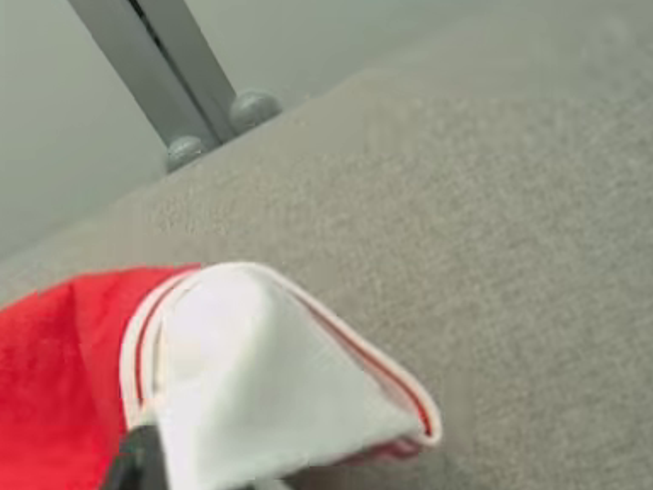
Q1. Checking: how far is the spot at (427, 232) from my camera right now?
A: 13.7 cm
B: 114.9 cm
C: 56.5 cm
D: 27.8 cm
A1. D

Q2. Ranking the spot at (417, 477) and the spot at (308, 182) by distance from the camera, which comes out farther?
A: the spot at (417, 477)
B: the spot at (308, 182)
A2. B

Q3. What's the z-distance of the spot at (303, 196) from the camera?
A: 17.9 cm
B: 107.8 cm
C: 32.6 cm
D: 59.3 cm
A3. C

